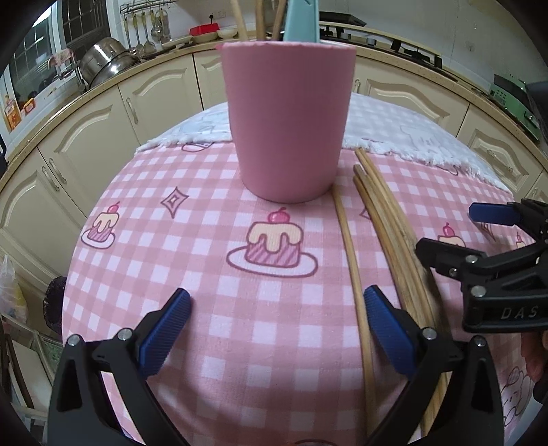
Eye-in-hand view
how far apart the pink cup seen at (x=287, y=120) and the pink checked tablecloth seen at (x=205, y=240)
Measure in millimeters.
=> It comes to 92 mm.
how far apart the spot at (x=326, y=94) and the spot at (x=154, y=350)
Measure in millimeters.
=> It comes to 145 mm.
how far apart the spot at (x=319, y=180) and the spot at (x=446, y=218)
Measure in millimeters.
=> It comes to 124 mm.
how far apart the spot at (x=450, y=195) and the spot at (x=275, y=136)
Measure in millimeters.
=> It comes to 187 mm.
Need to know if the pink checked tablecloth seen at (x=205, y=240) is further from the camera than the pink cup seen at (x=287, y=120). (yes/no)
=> Yes
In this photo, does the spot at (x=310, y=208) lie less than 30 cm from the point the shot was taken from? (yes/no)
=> Yes
